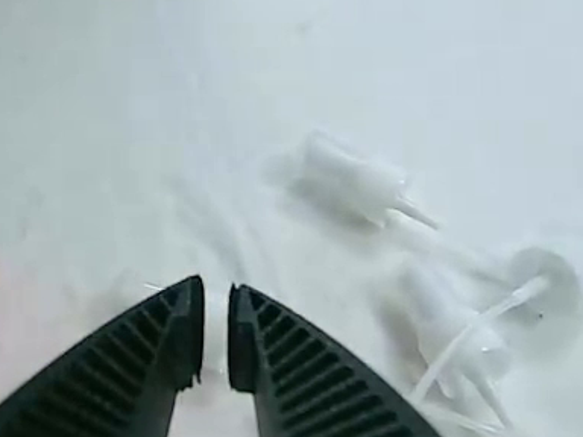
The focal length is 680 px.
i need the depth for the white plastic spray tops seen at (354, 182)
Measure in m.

0.252 metres

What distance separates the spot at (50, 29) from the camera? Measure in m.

0.338 metres

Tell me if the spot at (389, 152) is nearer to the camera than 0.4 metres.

yes

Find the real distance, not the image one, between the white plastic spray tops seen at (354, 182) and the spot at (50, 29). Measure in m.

0.188 metres

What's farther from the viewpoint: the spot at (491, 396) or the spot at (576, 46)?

the spot at (576, 46)

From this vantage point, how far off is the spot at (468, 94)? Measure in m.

0.314 metres

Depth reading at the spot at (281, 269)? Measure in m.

0.244 metres

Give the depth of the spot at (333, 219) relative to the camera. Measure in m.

0.261 metres

